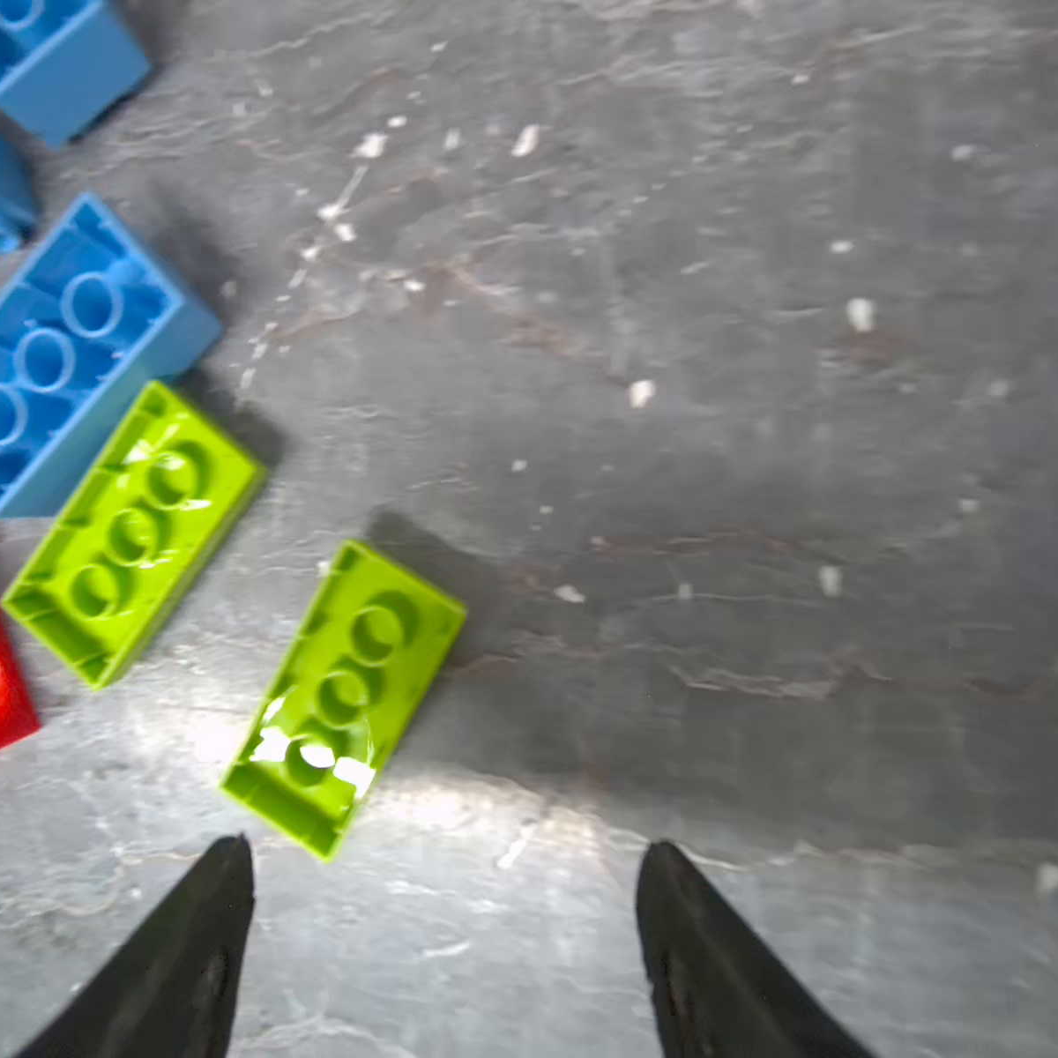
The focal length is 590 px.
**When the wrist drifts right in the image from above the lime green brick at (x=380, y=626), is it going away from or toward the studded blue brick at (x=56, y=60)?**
away from

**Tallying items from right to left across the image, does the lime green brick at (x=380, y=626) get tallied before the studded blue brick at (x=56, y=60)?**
yes

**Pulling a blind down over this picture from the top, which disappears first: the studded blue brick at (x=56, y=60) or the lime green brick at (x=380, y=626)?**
the studded blue brick

